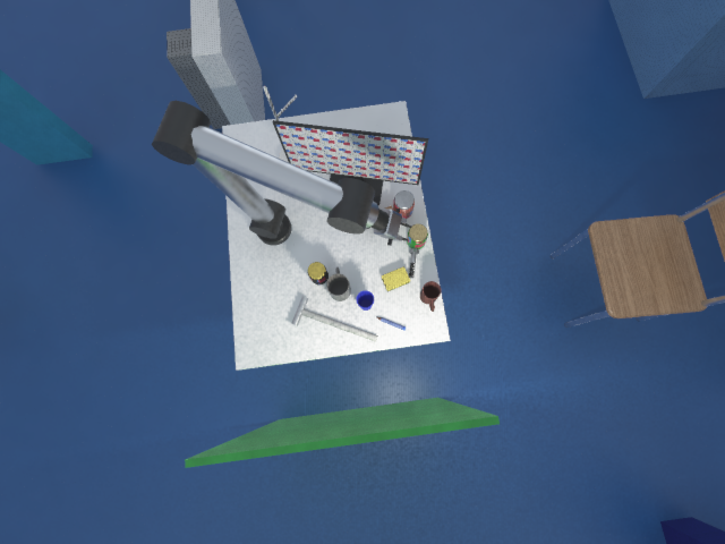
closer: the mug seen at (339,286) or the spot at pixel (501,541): the mug seen at (339,286)
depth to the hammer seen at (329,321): 1.55 m
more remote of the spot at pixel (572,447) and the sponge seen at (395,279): the spot at pixel (572,447)
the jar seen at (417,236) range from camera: 1.54 m
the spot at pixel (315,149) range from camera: 1.46 m
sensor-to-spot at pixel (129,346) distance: 2.25 m
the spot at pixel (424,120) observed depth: 2.54 m
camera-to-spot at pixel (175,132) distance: 1.00 m
